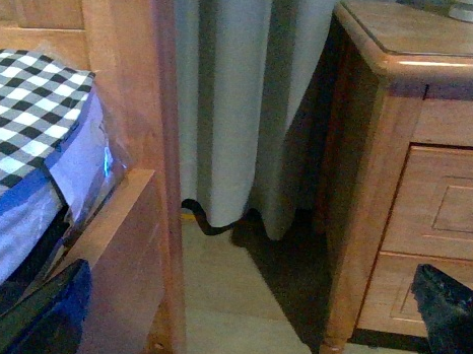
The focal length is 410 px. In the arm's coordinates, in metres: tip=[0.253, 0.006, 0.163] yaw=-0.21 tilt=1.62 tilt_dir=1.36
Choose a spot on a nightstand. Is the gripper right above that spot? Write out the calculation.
Nightstand: pixel (387, 146)
Where the gripper would land: below the image
Offset right in the image ≈ 0.173 m
Offset up in the image ≈ 0.311 m
Image right, in the arm's axes = (cos(yaw), sin(yaw)) = (cos(-0.21), sin(-0.21)) = (0.978, -0.208)
Image up, in the arm's axes = (-sin(yaw), cos(yaw)) = (0.208, 0.978)
Move = offset right × image right + offset up × image up = 0.173 × (0.978, -0.208) + 0.311 × (0.208, 0.978) = (0.234, 0.268) m
Target = tip + move = (0.253, 0.006) + (0.234, 0.268) = (0.487, 0.274) m
Length of the move = √(0.234² + 0.268²) = 0.356 m
Lined up (within 0.02 m)? 0.356 ≥ 0.02, so no
